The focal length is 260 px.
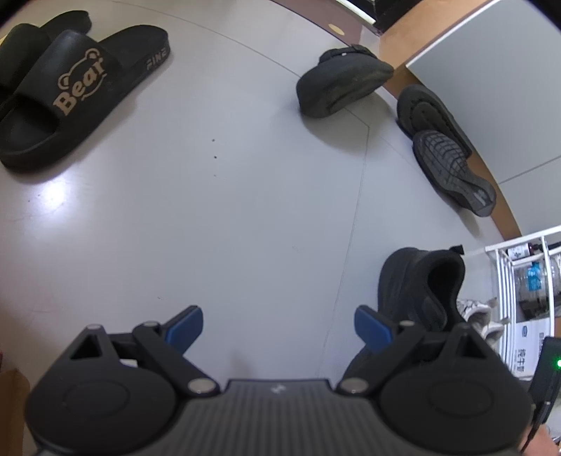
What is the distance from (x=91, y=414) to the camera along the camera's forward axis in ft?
0.129

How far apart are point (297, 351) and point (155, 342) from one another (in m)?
0.221

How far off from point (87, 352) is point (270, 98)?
37.4cm

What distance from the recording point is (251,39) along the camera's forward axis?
35.3cm

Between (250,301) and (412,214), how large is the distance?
1.144 feet

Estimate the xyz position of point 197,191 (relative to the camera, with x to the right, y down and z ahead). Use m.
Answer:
(-0.083, -0.057, 0.258)

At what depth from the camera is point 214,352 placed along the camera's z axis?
0.231m

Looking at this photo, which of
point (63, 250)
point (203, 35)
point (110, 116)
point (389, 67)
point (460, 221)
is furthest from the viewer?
point (460, 221)

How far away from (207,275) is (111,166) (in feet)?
0.502

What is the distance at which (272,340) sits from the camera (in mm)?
261

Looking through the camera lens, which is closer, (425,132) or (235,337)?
(235,337)

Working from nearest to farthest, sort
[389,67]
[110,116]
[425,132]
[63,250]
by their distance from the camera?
[63,250] < [110,116] < [389,67] < [425,132]

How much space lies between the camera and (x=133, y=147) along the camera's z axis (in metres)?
0.232

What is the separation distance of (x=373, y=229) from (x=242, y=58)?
13.50 inches

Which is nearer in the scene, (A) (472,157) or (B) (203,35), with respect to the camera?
(B) (203,35)

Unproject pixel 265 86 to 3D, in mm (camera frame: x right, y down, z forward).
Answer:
(-18, -243, 338)

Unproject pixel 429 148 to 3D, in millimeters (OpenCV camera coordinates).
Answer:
(330, -215, 465)

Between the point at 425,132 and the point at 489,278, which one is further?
the point at 489,278

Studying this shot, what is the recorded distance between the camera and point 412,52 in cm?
43.0

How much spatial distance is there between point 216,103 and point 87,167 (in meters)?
0.178

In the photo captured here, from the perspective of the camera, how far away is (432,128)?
1.523 feet

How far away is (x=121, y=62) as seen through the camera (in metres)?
0.194

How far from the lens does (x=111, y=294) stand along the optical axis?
7.76 inches
